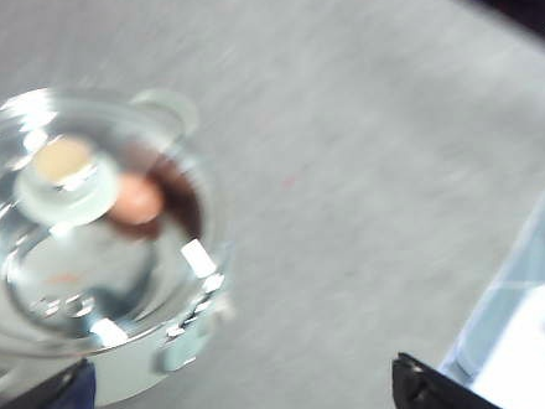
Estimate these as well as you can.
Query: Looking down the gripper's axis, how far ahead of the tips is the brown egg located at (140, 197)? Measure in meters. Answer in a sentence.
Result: The approach-axis offset between the TCP and the brown egg located at (140, 197) is 0.392 meters.
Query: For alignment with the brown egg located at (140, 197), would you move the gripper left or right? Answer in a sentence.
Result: To line up with the brown egg located at (140, 197), the gripper must shift left.
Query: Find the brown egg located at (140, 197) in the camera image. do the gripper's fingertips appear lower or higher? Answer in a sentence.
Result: In the camera image, the gripper's fingertips appear lower than the brown egg located at (140, 197).
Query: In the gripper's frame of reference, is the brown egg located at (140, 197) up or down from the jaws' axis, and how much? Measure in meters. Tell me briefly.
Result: Go 0.055 meters down.
